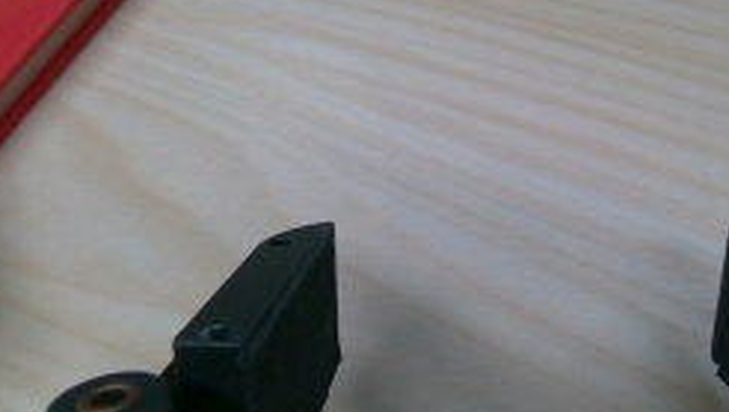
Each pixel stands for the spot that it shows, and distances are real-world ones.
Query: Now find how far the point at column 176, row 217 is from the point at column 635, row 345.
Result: 9.1 cm
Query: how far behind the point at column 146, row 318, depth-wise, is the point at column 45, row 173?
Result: 2.1 cm
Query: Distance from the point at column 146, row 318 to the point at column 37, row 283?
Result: 2.4 cm
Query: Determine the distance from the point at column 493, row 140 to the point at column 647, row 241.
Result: 3.7 cm
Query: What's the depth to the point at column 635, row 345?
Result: 10.6 cm
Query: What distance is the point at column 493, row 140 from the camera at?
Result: 13.1 cm
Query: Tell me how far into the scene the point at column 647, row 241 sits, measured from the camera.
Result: 11.5 cm
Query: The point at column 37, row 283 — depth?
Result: 13.2 cm
